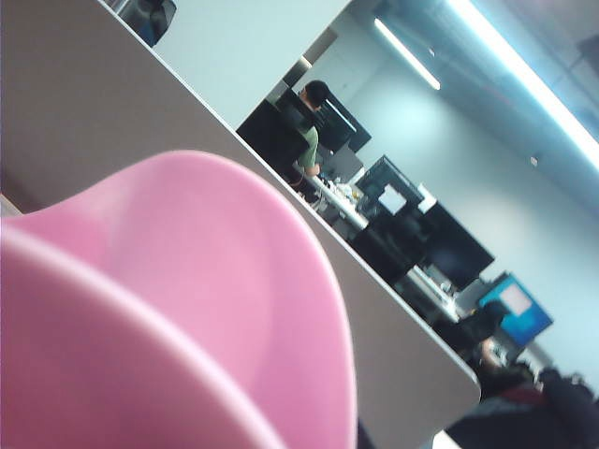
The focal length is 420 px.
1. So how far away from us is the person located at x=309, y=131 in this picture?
106.5 in
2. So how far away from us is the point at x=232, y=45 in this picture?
69.7 in
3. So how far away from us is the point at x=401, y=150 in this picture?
203.2 in
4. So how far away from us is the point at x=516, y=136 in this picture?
187.9 in
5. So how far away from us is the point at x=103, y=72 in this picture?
22.9 in
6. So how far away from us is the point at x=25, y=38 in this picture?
23.0 in
